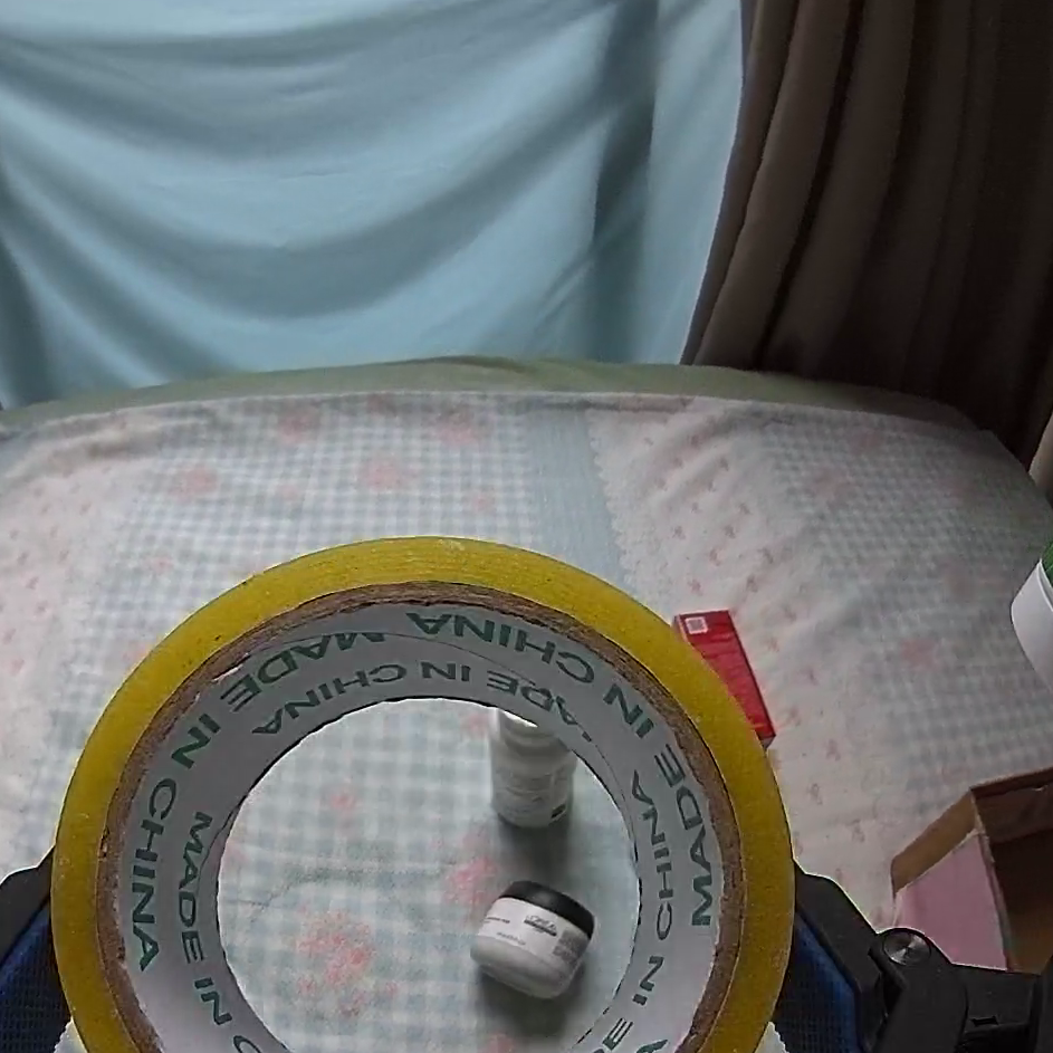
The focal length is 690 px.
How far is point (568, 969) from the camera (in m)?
0.303
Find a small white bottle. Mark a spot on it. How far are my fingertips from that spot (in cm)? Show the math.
Where the fingertips would meet: pixel (424, 794), depth ~ 13.1 cm
Small white bottle: pixel (533, 766), depth ~ 34.5 cm
Forward = object depth - fingertip depth = 34.5 - 13.1 = 21.4 cm
Right of the fingertips ~ 5.5 cm
Down from the fingertips ~ 4.3 cm
Total distance = sqrt(forward**2 + right**2 + down**2) = sqrt(21.4**2 + 5.5**2 + 4.3**2) = 22.5 cm
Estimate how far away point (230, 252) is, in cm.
83.5
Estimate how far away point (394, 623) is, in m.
0.094
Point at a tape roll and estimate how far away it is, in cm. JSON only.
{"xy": [327, 635], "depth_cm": 9.3}
